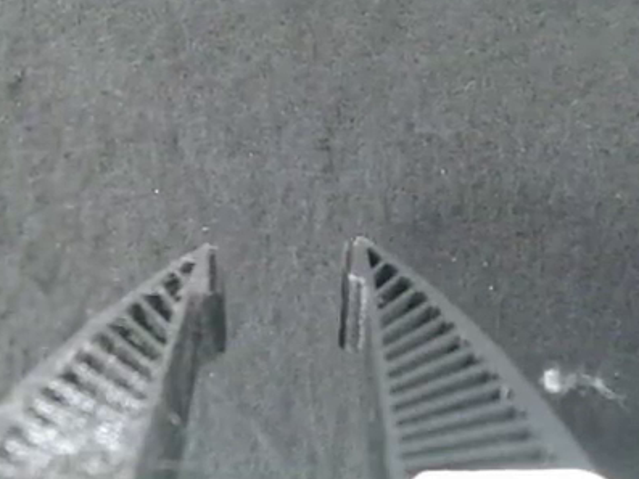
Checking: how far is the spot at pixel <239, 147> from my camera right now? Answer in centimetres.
About 18.4 cm
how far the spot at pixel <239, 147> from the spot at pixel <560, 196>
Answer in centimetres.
About 7.8 cm
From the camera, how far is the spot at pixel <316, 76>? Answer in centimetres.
About 18.4 cm
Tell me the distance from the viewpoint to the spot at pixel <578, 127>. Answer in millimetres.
About 167 mm
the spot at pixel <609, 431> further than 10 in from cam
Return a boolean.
False
